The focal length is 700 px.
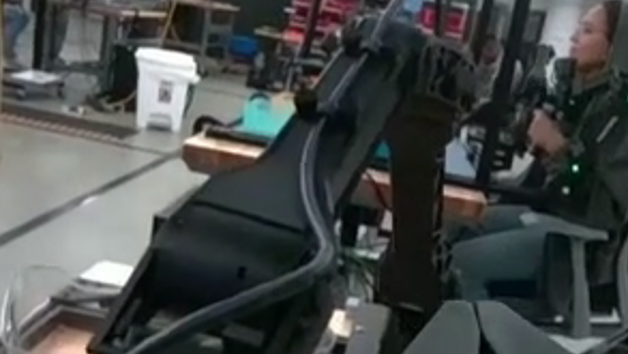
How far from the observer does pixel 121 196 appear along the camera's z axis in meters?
4.16

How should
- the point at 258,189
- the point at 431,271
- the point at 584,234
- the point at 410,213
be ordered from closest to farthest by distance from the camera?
1. the point at 258,189
2. the point at 410,213
3. the point at 431,271
4. the point at 584,234

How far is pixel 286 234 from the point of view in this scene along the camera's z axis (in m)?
0.31

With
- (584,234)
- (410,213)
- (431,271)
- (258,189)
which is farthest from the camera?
(584,234)

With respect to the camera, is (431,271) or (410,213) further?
(431,271)

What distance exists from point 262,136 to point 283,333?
5.658 feet

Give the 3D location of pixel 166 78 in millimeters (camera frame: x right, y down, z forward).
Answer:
(-1063, -720, 5372)

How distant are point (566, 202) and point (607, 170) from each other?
5.89 inches

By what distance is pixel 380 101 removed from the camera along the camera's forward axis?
402 mm

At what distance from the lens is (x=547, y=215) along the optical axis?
1.90 metres

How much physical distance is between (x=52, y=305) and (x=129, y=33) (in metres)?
5.22

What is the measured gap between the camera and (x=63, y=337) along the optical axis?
29.26 inches

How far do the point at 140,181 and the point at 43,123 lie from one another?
1370 millimetres

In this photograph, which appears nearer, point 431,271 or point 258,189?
point 258,189

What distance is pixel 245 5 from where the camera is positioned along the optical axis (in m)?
5.42

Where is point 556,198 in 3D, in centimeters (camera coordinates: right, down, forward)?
(68.3, 5.9, 188.4)

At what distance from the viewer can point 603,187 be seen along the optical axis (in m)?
1.79

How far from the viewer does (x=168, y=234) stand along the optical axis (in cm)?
31.3

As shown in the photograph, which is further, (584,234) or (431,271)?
(584,234)

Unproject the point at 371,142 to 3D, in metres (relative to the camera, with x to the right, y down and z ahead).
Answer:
(0.033, -0.019, 0.384)

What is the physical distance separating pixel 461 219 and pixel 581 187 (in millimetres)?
352

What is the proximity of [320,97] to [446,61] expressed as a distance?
4.64 inches

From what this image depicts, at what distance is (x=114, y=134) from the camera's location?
548.9 cm
